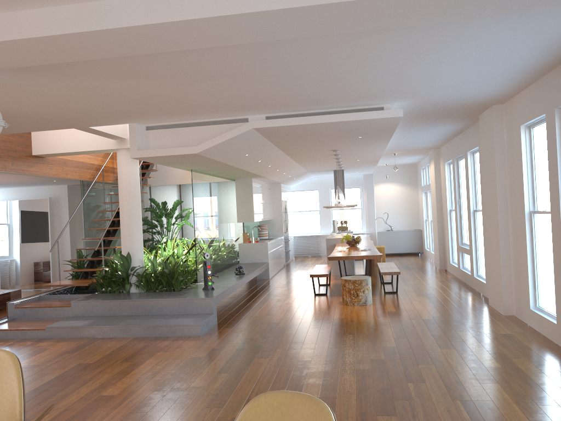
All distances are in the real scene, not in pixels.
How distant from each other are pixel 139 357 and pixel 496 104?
527cm

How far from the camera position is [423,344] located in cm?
515

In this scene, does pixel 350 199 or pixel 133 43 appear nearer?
pixel 133 43

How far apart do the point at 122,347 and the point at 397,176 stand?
11.0m

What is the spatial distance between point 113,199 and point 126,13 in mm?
8000

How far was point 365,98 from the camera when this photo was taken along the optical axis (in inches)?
215

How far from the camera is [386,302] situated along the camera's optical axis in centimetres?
751

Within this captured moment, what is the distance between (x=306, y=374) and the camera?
4.41 meters

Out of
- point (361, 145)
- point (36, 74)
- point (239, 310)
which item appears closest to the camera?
point (36, 74)

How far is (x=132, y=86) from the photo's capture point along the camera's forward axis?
4472 millimetres

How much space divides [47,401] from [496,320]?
16.4 feet

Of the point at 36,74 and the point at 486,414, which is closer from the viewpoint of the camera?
the point at 486,414

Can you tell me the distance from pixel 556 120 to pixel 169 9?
379cm

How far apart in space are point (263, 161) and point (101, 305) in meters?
3.61

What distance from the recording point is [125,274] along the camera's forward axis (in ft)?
23.9

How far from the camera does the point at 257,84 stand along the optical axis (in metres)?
4.64

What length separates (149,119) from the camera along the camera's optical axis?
19.8 feet

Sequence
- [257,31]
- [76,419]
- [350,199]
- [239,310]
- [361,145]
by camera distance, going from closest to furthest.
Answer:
[257,31] → [76,419] → [239,310] → [361,145] → [350,199]

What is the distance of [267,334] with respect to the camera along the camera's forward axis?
5.91 metres

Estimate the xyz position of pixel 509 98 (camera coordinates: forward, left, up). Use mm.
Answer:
(5904, -2786, 1355)

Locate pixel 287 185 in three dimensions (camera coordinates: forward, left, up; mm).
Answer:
(14478, -220, 759)

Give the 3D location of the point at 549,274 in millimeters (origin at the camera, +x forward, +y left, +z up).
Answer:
(5222, -2889, -692)

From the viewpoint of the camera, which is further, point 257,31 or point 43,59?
point 43,59
